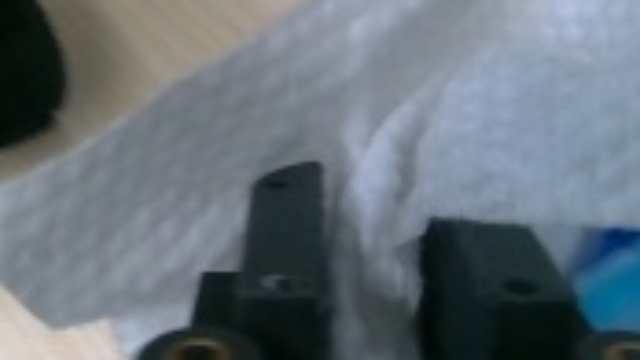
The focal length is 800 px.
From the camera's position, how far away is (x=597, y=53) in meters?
0.103

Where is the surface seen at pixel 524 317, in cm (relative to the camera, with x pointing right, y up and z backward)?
(1.9, -1.3, -7.4)

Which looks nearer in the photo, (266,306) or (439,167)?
(266,306)

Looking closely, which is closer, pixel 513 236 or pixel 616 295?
pixel 513 236

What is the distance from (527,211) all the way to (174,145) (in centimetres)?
4.5

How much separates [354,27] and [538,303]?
1.76 inches

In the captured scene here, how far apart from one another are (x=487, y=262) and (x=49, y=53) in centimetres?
14.0

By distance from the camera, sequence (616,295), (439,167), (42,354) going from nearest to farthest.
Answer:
(439,167) < (616,295) < (42,354)

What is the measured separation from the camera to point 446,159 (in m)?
0.095

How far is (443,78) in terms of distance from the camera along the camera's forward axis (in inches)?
4.13

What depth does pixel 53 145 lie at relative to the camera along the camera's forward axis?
0.690ft

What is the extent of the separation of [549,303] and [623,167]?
0.099ft

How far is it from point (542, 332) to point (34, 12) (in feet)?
0.487

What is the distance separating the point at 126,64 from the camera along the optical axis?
21.6 cm

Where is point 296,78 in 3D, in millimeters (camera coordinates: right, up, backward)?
(-3, 13, -103)

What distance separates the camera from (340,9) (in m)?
0.102

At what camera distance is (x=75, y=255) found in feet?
0.346

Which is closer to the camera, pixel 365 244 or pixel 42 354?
pixel 365 244

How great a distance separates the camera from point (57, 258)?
10.5 cm

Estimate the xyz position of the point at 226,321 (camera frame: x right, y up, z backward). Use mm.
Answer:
(-10, -15, -86)

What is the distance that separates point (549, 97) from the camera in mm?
97

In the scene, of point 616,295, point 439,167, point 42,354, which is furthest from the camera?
point 42,354
